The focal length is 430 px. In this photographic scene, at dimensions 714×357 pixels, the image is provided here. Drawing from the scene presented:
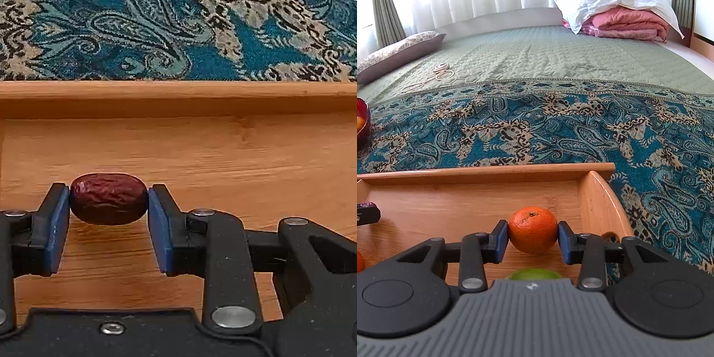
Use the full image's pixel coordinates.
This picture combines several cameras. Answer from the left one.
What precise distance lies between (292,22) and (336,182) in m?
0.151

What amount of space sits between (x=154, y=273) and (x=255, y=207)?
2.42 inches

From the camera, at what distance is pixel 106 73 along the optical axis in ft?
0.783

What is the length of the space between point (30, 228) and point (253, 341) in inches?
2.63

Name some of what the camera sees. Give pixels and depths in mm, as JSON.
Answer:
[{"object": "wooden tray", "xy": [187, 95], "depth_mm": 213}]

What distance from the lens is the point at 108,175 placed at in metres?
0.157

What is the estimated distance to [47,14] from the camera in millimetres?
254

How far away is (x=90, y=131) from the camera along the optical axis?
0.670ft

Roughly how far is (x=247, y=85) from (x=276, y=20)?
0.382 feet

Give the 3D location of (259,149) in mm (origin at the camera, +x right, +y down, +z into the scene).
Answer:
(44, -14, 227)

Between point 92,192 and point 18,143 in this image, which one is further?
point 18,143

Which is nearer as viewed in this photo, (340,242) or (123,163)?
(340,242)

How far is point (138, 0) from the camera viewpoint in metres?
0.280

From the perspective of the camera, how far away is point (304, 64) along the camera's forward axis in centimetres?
29.1

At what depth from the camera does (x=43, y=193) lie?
0.184m

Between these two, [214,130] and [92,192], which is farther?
[214,130]

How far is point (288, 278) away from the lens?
96 mm

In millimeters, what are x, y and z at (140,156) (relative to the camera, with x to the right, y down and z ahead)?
(-19, -11, 206)
